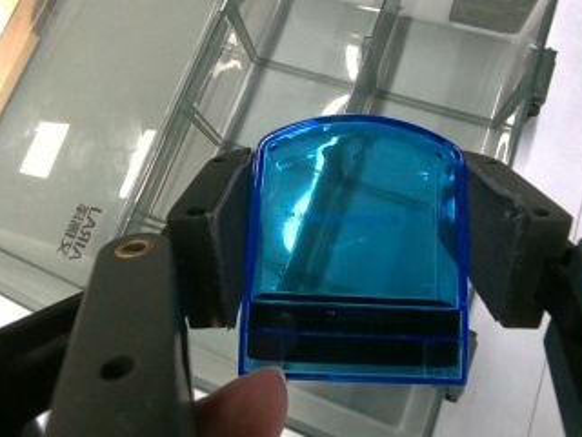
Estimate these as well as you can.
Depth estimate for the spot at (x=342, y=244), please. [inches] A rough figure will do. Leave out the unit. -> 4
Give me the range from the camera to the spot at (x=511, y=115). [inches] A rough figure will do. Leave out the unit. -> 7
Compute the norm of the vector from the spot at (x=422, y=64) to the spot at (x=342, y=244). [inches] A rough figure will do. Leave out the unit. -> 6
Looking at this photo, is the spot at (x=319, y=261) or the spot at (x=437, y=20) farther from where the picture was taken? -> spot at (x=437, y=20)
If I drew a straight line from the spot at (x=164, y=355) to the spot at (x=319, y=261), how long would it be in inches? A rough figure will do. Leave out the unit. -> 2
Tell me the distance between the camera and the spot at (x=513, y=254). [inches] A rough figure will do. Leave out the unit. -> 3
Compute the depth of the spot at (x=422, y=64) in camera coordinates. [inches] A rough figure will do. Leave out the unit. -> 8
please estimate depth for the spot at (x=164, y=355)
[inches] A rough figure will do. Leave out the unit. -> 2
